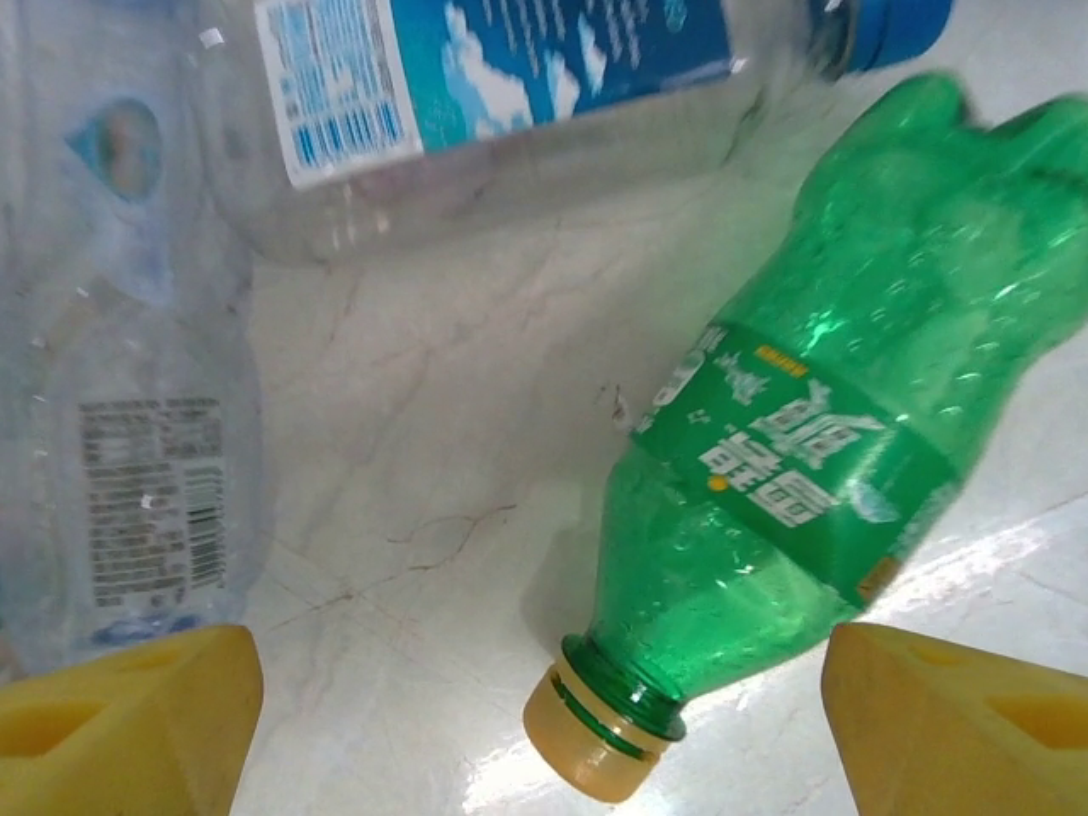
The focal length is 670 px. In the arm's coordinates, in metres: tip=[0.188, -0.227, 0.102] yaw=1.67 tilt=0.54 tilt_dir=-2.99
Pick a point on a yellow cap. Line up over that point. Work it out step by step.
Yellow cap: at (599, 769)
Spot straight below the gripper: (547, 569)
Gap right in the picture: about 0.011 m
Gap up in the picture: about -0.034 m
Picture right, in the arm's axes = (cos(yaw), sin(yaw)) = (cos(1.67), sin(1.67)) = (-0.099, 0.995)
Picture up, in the arm's axes = (-sin(yaw), cos(yaw)) = (-0.995, -0.099)
Move = gap right * picture right + gap up * picture up = 0.011 * (-0.099, 0.995) + (-0.034) * (-0.995, -0.099) = (0.033, 0.014) m
Target = tip + move = (0.188, -0.227) + (0.033, 0.014) = (0.221, -0.213) m
Distance to move = sqrt(0.033^2 + 0.014^2) = 0.036 m
Lined up to begin with (within 0.02 m)? 0.036 >= 0.02, so no
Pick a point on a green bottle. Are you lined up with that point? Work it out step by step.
Green bottle: at (825, 420)
Spot straight below the gripper: (547, 569)
Gap right in the picture: about 0.050 m
Gap up in the picture: about 0.035 m
Picture right, in the arm's axes = (cos(yaw), sin(yaw)) = (cos(1.67), sin(1.67)) = (-0.099, 0.995)
Picture up, in the arm's axes = (-sin(yaw), cos(yaw)) = (-0.995, -0.099)
Move = gap right * picture right + gap up * picture up = 0.050 * (-0.099, 0.995) + 0.035 * (-0.995, -0.099) = (-0.040, 0.046) m
Target = tip + move = (0.188, -0.227) + (-0.040, 0.046) = (0.148, -0.181) m
Distance to move = sqrt((-0.040)^2 + 0.046^2) = 0.061 m
Lined up (within 0.02 m)? 0.061 >= 0.02, so no
